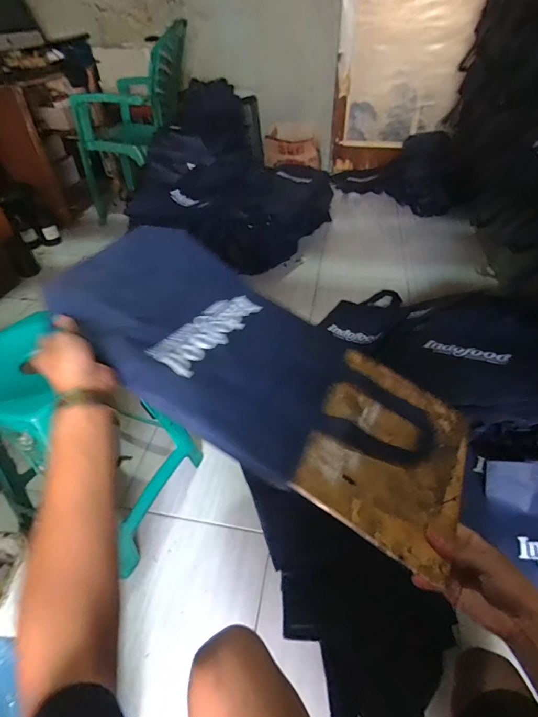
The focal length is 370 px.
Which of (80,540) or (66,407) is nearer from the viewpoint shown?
(80,540)

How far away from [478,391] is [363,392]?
42.06 inches

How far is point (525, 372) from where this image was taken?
3.842 ft

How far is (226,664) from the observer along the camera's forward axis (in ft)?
1.508

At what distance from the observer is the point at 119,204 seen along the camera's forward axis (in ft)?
8.214

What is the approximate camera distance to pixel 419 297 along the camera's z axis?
157.2 centimetres

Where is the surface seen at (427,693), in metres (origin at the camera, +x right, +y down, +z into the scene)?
(0.265, 0.559, 0.625)

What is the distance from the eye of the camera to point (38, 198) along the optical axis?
83.36 inches

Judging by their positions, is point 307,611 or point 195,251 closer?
point 195,251

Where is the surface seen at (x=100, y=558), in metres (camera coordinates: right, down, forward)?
(-0.144, 0.171, 0.320)

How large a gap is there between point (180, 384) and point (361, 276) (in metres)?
1.530

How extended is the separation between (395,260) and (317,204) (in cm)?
58.5

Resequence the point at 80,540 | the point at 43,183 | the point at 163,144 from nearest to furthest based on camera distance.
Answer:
the point at 80,540 < the point at 163,144 < the point at 43,183

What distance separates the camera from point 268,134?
2.503 meters

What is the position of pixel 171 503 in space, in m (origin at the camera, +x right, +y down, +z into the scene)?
(-0.248, 0.367, 0.950)

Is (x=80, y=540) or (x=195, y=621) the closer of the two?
(x=80, y=540)

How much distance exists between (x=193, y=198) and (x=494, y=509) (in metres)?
1.675

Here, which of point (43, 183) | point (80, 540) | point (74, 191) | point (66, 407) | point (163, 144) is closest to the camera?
point (80, 540)

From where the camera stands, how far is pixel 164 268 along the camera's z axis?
581 mm

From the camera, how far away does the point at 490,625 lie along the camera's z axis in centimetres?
38.6

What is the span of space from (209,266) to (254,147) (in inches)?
83.89

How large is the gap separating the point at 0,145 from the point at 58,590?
2.380 meters

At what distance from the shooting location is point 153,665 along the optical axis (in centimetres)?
71.5
